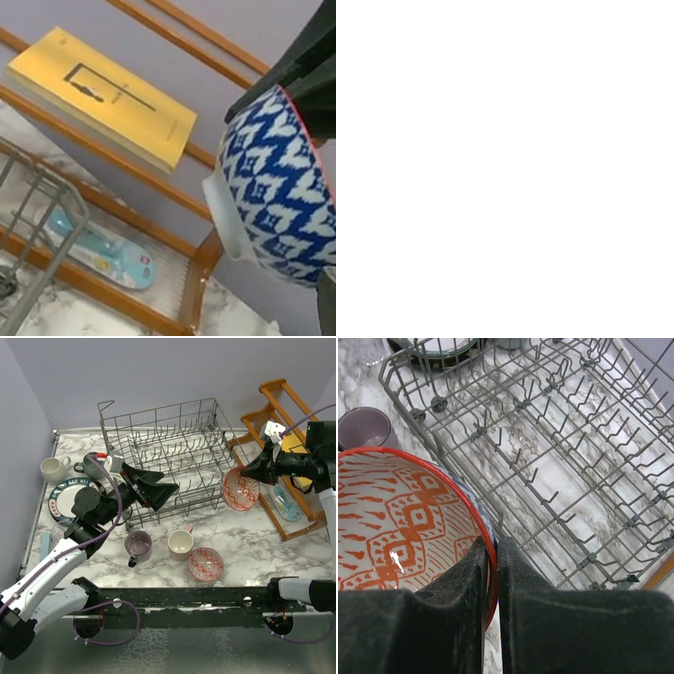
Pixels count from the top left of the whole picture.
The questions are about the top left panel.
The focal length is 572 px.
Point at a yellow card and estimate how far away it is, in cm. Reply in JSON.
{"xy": [100, 95], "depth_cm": 67.2}
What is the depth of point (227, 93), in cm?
79.3
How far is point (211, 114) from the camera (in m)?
0.812
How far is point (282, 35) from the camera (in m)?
0.738
